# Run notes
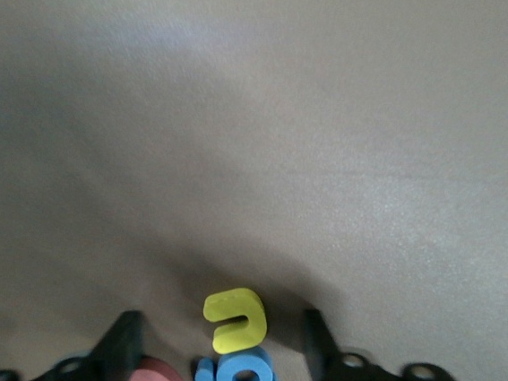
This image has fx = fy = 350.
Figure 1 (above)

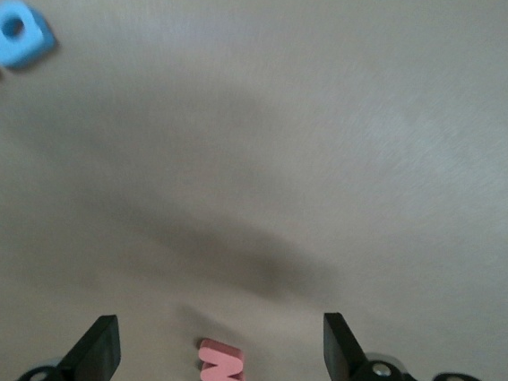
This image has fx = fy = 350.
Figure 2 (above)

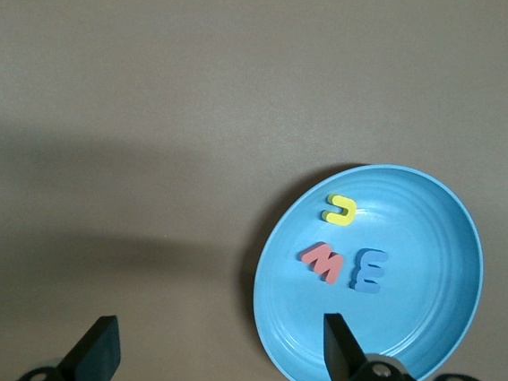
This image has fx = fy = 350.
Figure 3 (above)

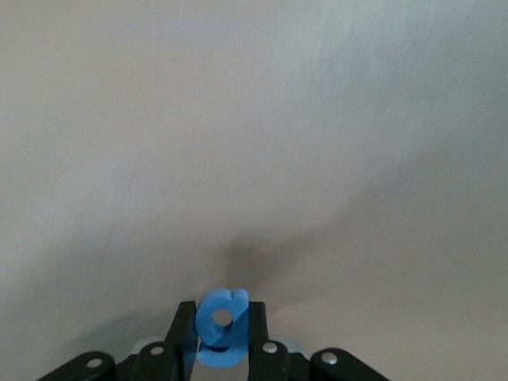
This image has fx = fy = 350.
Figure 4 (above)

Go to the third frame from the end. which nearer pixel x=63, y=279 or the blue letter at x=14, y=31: The blue letter at x=14, y=31
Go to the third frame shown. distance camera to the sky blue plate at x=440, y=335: 30.3 cm
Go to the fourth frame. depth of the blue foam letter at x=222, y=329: 14.7 cm
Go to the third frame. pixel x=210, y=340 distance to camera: 28.0 cm
